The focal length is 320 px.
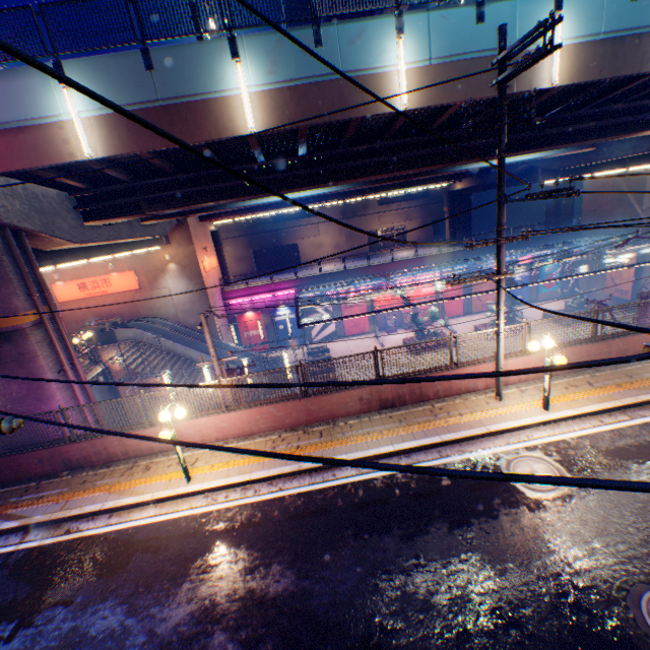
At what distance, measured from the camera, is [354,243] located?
172 ft

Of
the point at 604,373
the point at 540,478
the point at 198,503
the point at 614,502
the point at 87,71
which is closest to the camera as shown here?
the point at 540,478

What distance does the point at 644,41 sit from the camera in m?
10.6

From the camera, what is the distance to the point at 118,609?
21.3 ft

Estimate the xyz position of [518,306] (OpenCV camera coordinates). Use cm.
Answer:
(2121, -206, 3562)

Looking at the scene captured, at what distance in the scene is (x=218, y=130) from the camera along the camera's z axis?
10.2 metres

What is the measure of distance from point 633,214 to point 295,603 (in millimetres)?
38319

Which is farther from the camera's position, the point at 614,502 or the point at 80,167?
the point at 80,167

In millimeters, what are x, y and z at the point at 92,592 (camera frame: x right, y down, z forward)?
(-4940, 5697, 6918)

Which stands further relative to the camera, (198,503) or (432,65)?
(432,65)

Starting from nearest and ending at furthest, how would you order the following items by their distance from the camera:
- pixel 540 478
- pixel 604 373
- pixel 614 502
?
1. pixel 540 478
2. pixel 614 502
3. pixel 604 373

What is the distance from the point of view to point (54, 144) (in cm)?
990

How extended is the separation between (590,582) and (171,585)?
799cm

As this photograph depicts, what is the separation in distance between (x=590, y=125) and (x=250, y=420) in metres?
18.6

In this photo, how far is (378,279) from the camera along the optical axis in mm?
26344

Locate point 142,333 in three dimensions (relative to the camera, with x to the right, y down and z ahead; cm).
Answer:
(-1350, 64, 2406)

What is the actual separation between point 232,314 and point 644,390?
30200 mm

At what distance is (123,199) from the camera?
1328 centimetres

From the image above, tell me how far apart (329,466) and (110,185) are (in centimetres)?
1391

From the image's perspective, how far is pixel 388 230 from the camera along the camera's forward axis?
52531mm

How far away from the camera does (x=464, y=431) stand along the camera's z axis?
9484mm

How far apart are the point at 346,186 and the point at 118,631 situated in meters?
19.9
